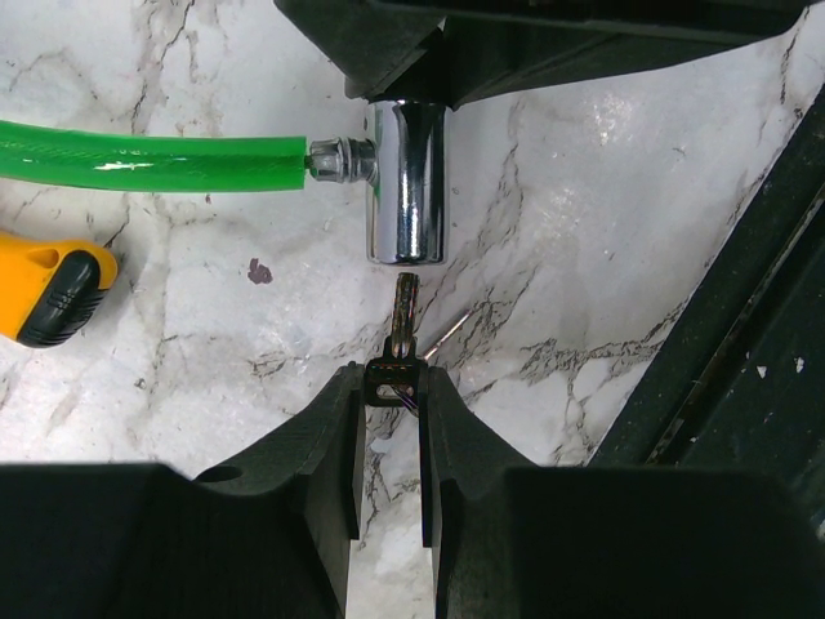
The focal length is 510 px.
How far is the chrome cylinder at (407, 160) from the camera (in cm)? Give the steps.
Physical size: about 3.8 cm
Endpoints: (407, 102), (407, 265)
Size in pixels = 265 - 102 = 163 px
Depth = focal length * physical size / size in pixels = 510 * 3.8 / 163 = 11.9 cm
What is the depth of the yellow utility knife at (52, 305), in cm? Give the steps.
Physical size: about 3.4 cm
Endpoints: (48, 346), (59, 241)
Size in pixels = sqrt((59 - 48)^2 + (346 - 241)^2) = 106 px
Depth = focal length * physical size / size in pixels = 510 * 3.4 / 106 = 16.4 cm
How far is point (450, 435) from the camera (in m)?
0.091
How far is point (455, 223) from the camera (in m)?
0.174
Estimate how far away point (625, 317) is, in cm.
18.1
